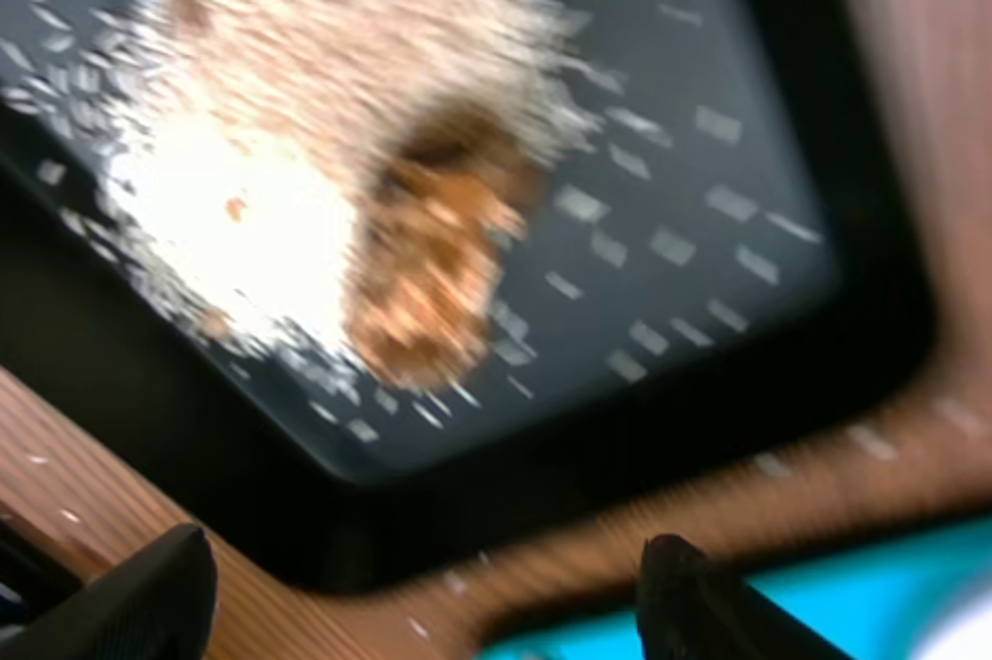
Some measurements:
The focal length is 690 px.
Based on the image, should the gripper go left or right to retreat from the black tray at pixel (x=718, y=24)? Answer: Left
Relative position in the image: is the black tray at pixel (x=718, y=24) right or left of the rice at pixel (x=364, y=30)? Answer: Right
